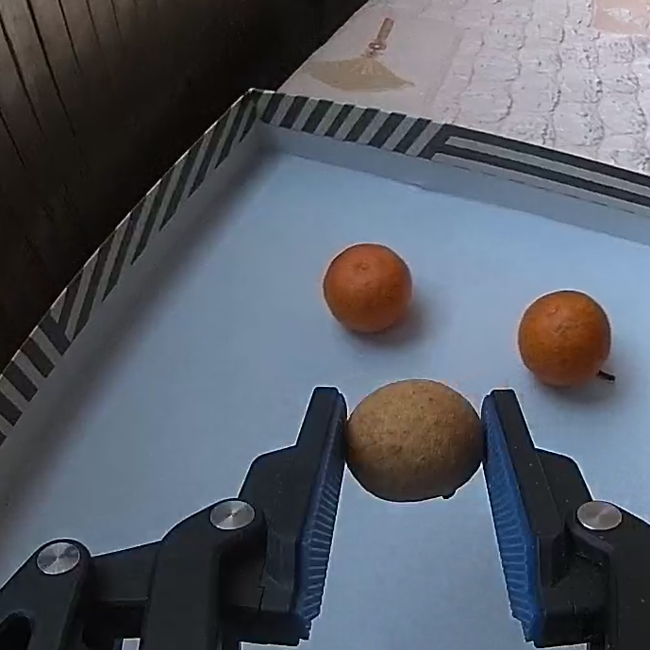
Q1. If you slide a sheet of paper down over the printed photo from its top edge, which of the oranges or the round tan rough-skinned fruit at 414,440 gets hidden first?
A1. the oranges

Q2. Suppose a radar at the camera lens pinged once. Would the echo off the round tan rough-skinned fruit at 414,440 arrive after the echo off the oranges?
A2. no

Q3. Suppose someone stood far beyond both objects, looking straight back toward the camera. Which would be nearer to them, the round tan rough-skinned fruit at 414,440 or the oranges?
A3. the oranges

